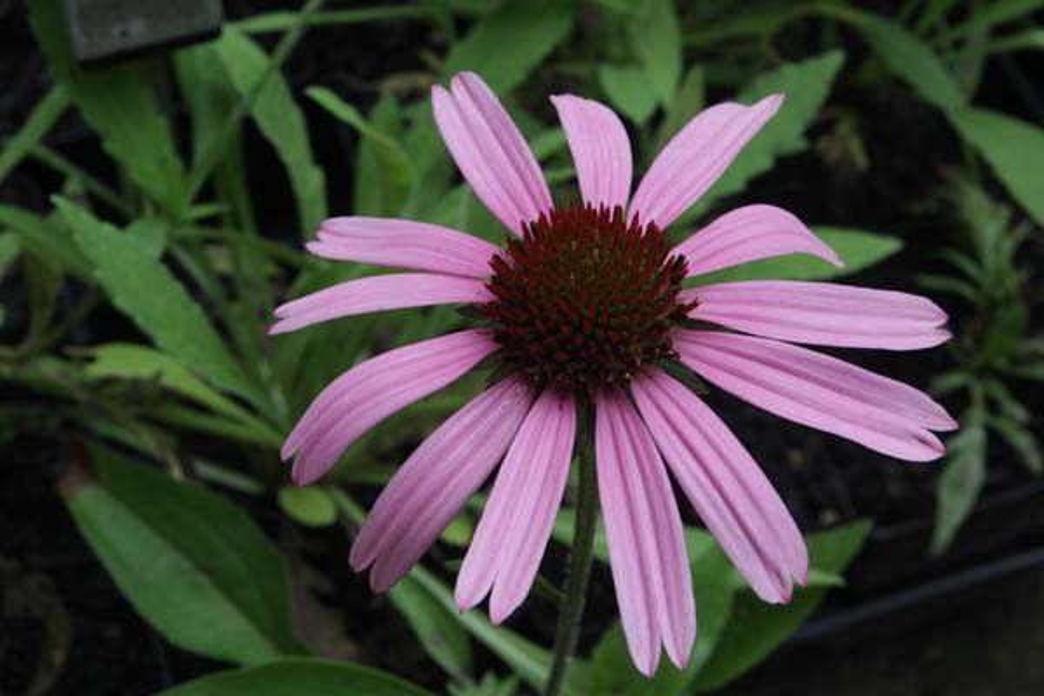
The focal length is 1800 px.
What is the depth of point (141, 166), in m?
0.377
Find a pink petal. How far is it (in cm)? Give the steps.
Position in the image: (641, 536)
Edges: (613, 390), (679, 665)
Size in pixels = √((679 − 613)² + (665 − 390)²) = 283 px
Physical size ≈ 3.9 cm
Depth = focal length × physical size / size in pixels = 1800 × 3.9 / 283 = 24.8 cm
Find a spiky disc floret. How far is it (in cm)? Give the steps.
Position in the image: (585, 298)
Edges: (493, 326), (684, 268)
Size in pixels = √((684 − 493)² + (326 − 268)²) = 200 px
Physical size ≈ 3.1 cm
Depth = focal length × physical size / size in pixels = 1800 × 3.1 / 200 = 27.9 cm
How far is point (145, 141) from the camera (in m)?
0.381
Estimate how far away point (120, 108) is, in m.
0.381
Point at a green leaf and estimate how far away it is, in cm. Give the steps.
Position in the image: (185, 561)
Edges: (82, 472), (298, 651)
Size in pixels = √((298 − 82)² + (651 − 472)²) = 281 px
Physical size ≈ 5.5 cm
Depth = focal length × physical size / size in pixels = 1800 × 5.5 / 281 = 35.2 cm
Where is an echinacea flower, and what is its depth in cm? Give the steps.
Position in the image: (611, 361)
Edges: (272, 329), (950, 418)
Size in pixels = √((950 − 272)² + (418 − 329)²) = 684 px
Physical size ≈ 10.0 cm
Depth = focal length × physical size / size in pixels = 1800 × 10.0 / 684 = 26.3 cm
